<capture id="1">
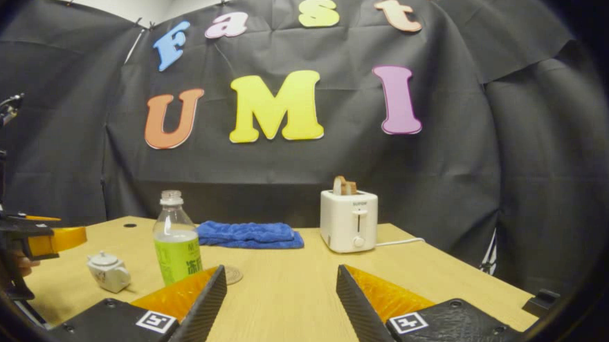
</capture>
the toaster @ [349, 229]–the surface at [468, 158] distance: 21.7 in
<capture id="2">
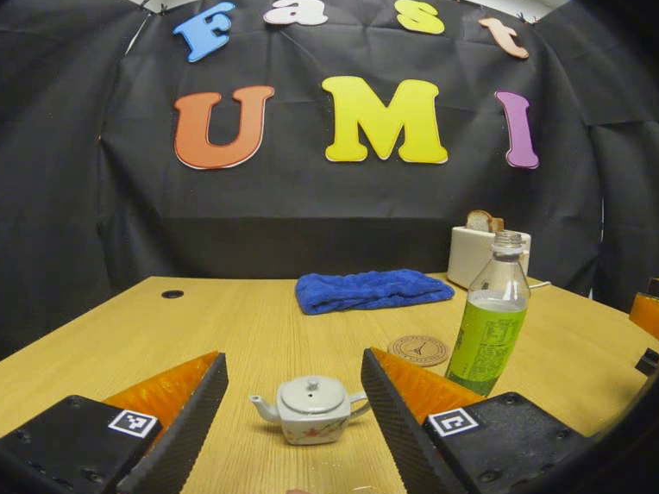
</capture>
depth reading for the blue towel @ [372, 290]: 20.7 in
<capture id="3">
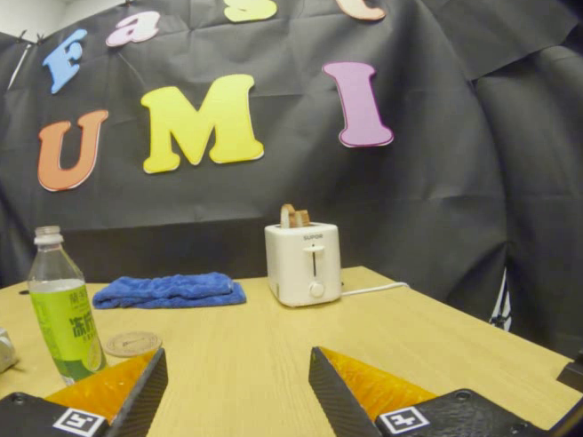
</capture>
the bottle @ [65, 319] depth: 6.9 in
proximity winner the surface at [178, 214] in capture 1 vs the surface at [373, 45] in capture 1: the surface at [178, 214] in capture 1
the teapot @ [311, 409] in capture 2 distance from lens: 6.5 in
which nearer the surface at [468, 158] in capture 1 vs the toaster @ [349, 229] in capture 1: the toaster @ [349, 229] in capture 1
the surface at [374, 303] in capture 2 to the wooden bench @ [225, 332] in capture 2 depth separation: 4.3 in
